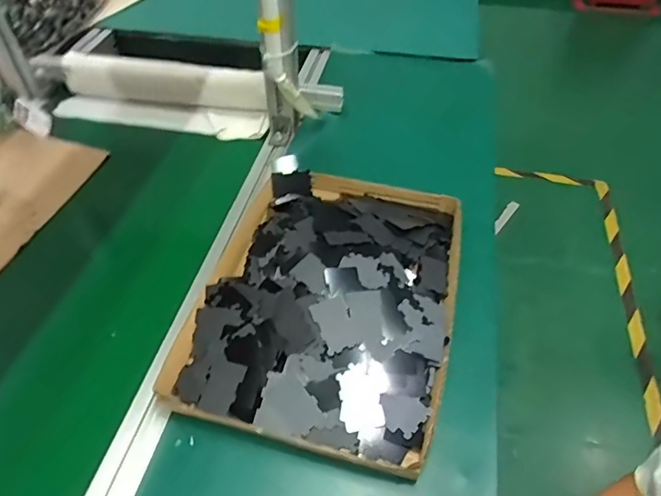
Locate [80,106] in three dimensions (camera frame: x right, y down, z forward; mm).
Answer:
(-419, -237, 832)

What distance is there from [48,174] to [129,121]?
171 millimetres

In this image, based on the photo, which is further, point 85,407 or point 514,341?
point 514,341

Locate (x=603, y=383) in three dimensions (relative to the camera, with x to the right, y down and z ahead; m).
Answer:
(0.739, 0.366, 1.334)

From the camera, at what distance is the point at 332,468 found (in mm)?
432

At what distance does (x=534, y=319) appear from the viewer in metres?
1.421

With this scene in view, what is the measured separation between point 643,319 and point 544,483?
590 millimetres

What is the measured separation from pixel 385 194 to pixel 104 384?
674 millimetres

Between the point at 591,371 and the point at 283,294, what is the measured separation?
1190 mm

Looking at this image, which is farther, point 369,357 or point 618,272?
point 618,272

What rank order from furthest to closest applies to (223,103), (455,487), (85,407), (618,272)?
(618,272), (85,407), (223,103), (455,487)

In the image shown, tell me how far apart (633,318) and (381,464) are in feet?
4.312

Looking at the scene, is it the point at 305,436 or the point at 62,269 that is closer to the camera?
the point at 305,436

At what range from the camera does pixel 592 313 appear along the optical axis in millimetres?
1438

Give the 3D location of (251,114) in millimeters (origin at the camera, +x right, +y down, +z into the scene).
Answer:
(-129, -220, 815)

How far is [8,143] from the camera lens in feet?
2.396

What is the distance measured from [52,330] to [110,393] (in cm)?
15.9

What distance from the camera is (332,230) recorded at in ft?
1.877

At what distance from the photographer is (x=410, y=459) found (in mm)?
437

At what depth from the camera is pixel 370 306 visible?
48.9 centimetres

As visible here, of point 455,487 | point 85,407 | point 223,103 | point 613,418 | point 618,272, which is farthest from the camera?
point 618,272

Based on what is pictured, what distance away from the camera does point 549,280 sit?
1.460m

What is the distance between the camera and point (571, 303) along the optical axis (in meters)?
1.450
